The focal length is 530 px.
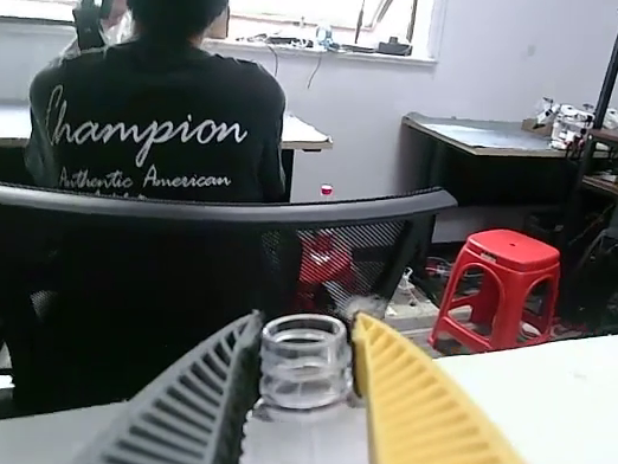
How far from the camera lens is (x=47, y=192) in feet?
1.481

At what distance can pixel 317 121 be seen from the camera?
6.885 feet

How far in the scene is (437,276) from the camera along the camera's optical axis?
7.513ft

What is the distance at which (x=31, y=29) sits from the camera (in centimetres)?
174.7

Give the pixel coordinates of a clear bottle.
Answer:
[303,365]

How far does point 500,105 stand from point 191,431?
2.473 m

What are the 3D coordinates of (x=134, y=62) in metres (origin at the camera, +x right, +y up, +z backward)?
(-0.272, 0.265, -0.831)

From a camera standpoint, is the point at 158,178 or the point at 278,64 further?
the point at 278,64

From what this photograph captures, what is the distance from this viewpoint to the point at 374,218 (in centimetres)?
50.9

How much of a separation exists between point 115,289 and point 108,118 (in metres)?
0.379

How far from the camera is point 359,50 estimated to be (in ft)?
6.800

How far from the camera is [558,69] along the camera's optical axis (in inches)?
92.39

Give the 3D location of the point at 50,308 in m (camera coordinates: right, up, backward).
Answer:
(-0.263, -0.077, -0.553)

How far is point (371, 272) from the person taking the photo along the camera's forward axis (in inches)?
25.00

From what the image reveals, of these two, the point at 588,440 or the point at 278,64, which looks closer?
the point at 588,440

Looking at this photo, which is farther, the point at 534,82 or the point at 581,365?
the point at 534,82

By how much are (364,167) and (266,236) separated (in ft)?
5.770

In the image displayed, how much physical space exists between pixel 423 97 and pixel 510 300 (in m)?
0.952

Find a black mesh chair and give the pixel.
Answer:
(176,275)

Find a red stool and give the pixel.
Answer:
(496, 284)
